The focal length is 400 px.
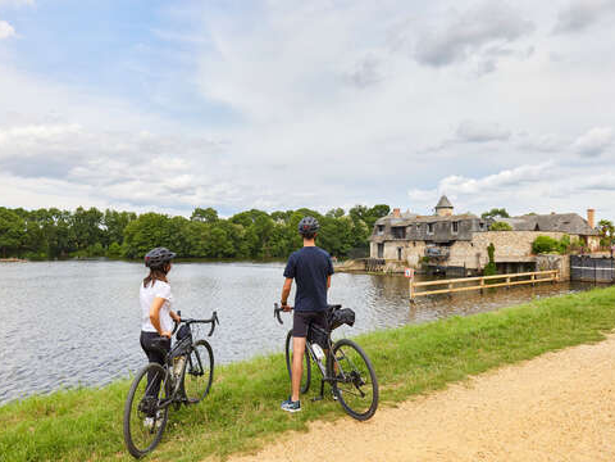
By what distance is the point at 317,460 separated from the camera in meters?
3.96

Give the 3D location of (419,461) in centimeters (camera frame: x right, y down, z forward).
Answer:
(107, 220, 382)

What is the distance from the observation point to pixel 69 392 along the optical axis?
819cm

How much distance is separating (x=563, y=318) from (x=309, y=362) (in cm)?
831

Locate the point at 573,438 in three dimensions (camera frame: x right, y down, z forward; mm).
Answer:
(2787, 2172, 4156)

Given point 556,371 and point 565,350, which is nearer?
point 556,371

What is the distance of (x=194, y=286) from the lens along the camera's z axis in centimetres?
4091

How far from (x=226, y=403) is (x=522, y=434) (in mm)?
3760

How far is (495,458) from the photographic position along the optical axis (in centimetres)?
380

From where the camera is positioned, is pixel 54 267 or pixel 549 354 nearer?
pixel 549 354

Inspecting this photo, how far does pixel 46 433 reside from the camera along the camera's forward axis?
16.8 feet

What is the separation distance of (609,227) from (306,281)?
59161mm

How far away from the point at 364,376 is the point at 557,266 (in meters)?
44.0

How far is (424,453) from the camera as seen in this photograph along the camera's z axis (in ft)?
13.0

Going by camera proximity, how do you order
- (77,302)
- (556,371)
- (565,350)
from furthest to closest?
(77,302), (565,350), (556,371)

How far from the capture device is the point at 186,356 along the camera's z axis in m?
5.43

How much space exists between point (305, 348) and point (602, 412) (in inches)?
145

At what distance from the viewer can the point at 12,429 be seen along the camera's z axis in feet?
18.1

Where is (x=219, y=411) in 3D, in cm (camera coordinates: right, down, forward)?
(-119, 244, 545)

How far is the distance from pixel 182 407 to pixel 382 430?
282 cm

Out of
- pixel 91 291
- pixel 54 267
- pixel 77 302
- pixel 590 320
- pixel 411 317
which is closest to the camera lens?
pixel 590 320

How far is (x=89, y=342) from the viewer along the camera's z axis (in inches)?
719

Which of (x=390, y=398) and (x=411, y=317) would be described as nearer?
(x=390, y=398)
